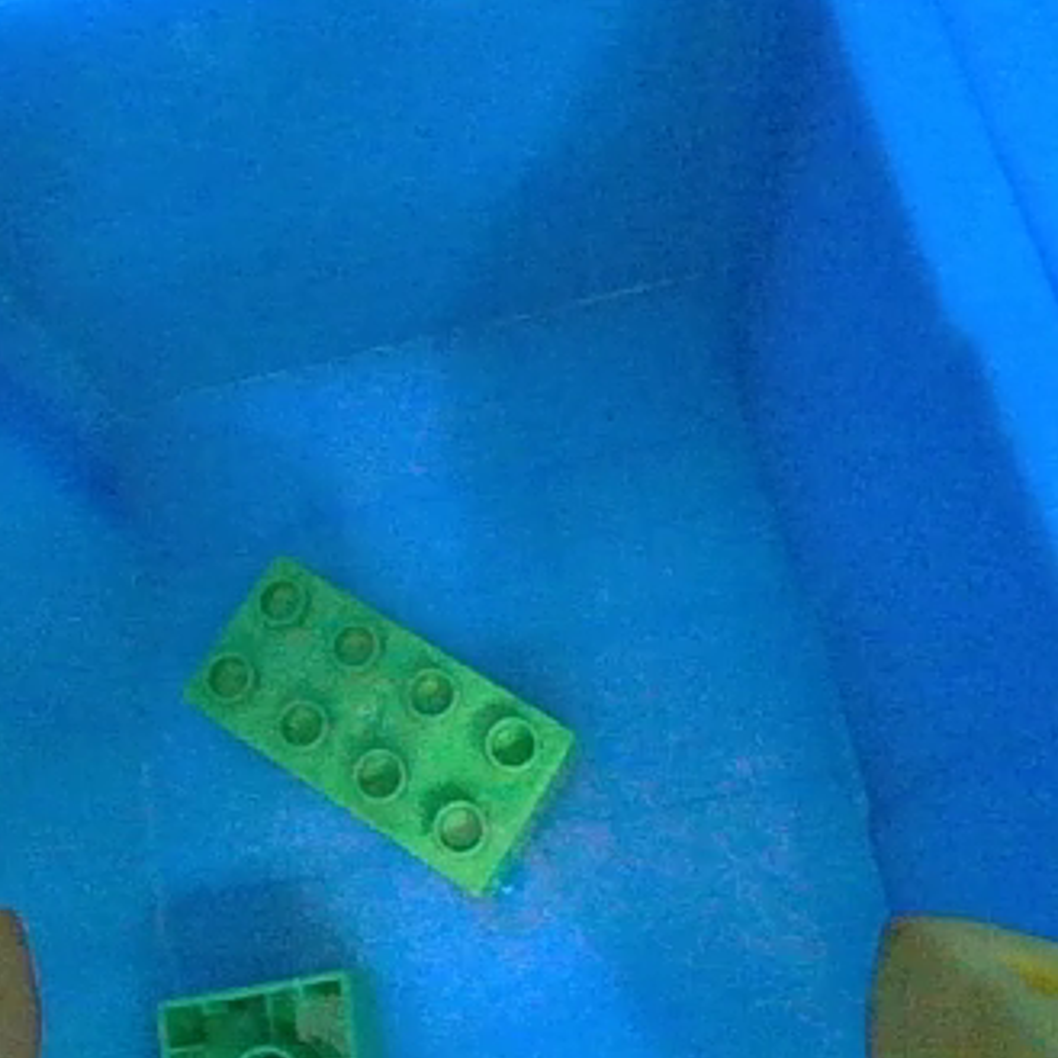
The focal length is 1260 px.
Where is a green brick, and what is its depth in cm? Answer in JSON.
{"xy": [445, 763], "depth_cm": 21.1}
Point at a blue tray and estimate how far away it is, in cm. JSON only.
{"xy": [496, 217], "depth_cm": 22.5}
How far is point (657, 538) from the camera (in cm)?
23.7
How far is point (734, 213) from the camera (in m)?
0.222
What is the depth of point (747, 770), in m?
0.220
